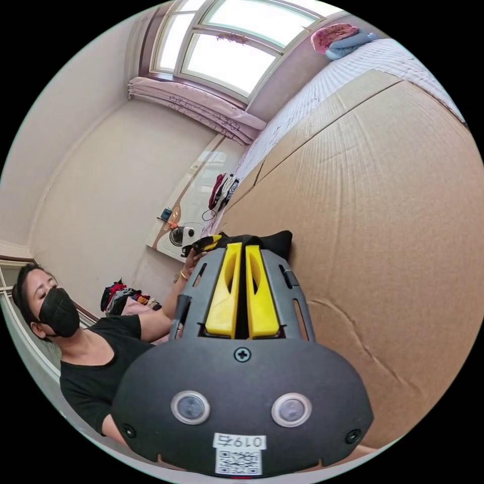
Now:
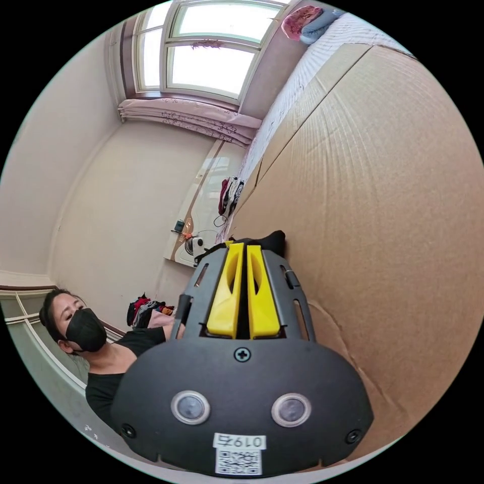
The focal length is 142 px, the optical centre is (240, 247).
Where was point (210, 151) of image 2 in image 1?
[210, 144]
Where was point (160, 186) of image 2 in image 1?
[153, 170]
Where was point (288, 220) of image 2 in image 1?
[294, 222]
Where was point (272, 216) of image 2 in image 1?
[275, 216]
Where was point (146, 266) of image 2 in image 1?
[126, 252]
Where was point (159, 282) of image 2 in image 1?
[138, 269]
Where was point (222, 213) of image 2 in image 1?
[211, 208]
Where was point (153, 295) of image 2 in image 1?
[129, 282]
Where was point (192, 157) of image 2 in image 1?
[191, 147]
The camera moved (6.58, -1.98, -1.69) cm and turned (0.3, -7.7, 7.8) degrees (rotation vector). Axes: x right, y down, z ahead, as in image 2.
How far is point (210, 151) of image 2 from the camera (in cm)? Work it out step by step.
Match in image 1: (210, 144)
Lens distortion: too large to triangulate
Depth by eye: about 331.2 cm
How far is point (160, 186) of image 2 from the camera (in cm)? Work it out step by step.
Match in image 1: (153, 170)
Lens distortion: too large to triangulate
Depth by eye: about 291.7 cm
